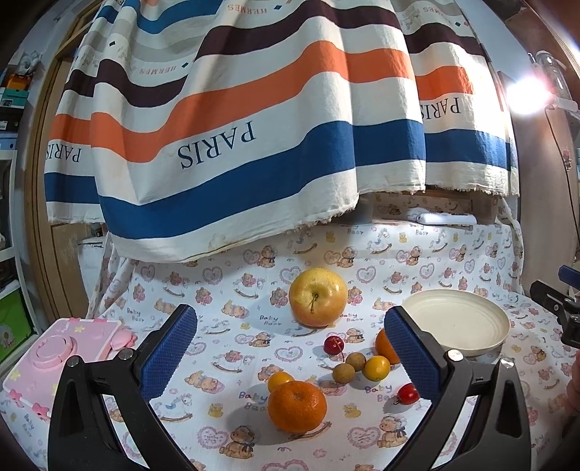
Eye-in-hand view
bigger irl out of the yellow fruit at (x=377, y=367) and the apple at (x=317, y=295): the apple
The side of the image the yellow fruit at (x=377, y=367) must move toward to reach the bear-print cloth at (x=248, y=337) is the left.
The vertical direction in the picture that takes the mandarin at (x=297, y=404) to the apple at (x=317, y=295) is up.
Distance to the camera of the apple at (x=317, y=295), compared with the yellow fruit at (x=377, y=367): farther.
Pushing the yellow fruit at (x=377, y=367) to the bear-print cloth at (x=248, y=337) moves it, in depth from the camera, farther
